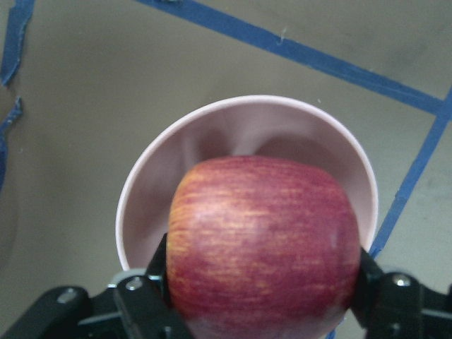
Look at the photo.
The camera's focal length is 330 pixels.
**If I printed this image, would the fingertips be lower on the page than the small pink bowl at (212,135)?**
Yes.

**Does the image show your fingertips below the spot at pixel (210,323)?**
No.

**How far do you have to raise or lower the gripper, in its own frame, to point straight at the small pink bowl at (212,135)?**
Move 5.3 cm up.

